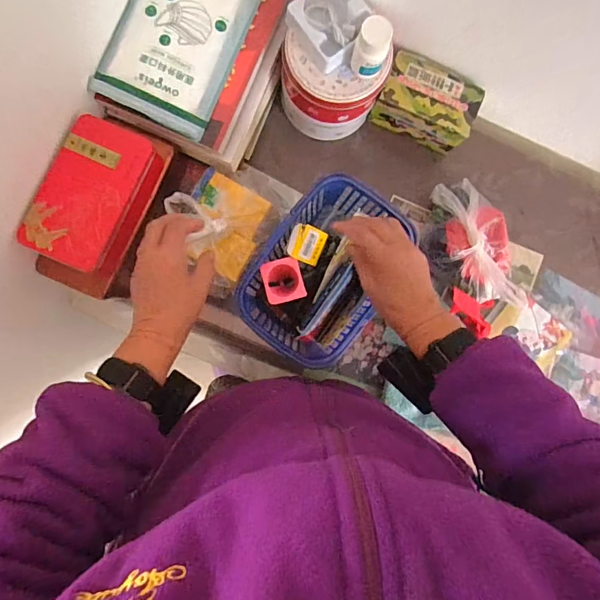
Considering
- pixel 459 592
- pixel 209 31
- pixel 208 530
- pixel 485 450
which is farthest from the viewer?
pixel 209 31

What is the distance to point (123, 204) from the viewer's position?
47.7 cm

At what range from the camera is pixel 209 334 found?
0.598m

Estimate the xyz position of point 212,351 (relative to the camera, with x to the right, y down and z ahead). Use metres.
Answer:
(-0.127, 0.075, 0.605)

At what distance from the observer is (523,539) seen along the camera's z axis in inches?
7.94

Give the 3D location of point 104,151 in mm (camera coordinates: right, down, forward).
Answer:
(-223, -169, 477)

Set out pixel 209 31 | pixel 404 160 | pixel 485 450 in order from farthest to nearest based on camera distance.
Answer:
pixel 404 160
pixel 209 31
pixel 485 450

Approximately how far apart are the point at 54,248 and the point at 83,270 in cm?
3.8

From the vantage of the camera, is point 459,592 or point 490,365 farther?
point 490,365

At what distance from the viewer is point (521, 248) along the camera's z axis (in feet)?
2.084

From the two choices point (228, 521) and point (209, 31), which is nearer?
point (228, 521)

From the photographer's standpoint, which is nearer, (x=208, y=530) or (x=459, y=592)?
(x=459, y=592)

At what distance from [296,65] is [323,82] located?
0.122 ft

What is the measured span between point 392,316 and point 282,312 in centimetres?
20.9

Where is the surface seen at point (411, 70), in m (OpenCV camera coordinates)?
(0.149, -0.305, 0.556)

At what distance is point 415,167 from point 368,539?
57.5 centimetres

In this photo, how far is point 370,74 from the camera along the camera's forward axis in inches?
19.65

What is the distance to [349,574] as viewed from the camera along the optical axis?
0.169m

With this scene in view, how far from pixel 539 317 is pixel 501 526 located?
1.668 ft

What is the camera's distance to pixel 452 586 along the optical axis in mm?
169

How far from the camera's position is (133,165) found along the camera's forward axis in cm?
47.6

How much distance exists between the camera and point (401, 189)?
649mm

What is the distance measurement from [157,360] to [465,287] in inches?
16.41
